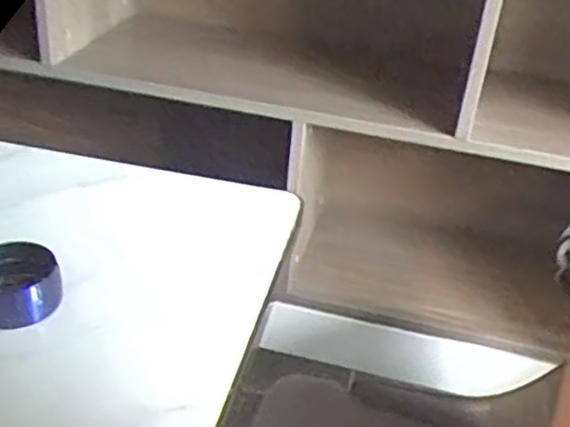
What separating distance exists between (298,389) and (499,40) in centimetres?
58.5

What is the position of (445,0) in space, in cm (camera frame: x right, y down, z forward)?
(30.3, -40.3, 135.5)

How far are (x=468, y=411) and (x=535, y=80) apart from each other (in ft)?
1.622

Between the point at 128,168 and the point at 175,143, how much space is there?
245mm

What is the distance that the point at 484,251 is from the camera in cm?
135.0

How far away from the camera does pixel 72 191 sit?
3.342 feet

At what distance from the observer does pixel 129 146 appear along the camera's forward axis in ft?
4.384

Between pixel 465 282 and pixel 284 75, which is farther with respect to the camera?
pixel 465 282

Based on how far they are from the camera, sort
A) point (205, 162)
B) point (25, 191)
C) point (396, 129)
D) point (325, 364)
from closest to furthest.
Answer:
1. point (396, 129)
2. point (25, 191)
3. point (325, 364)
4. point (205, 162)

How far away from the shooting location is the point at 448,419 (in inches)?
41.44

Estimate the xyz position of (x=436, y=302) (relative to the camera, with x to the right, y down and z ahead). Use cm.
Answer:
(25.7, 15.2, 122.0)

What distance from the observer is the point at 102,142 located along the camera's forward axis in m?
1.343

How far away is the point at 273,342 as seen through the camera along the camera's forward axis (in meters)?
1.186

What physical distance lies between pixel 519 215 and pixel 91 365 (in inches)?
37.32

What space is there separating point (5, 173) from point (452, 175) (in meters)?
0.832

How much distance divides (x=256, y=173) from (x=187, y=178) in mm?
393

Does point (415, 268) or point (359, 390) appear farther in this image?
point (415, 268)

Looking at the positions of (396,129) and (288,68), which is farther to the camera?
(288,68)

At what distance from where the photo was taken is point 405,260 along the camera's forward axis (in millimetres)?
1301

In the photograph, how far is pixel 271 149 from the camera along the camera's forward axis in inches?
53.38

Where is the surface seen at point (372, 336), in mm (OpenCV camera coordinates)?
(146, 204, 1192)

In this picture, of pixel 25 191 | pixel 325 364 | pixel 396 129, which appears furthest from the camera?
pixel 325 364

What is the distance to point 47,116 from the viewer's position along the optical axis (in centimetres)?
135.1
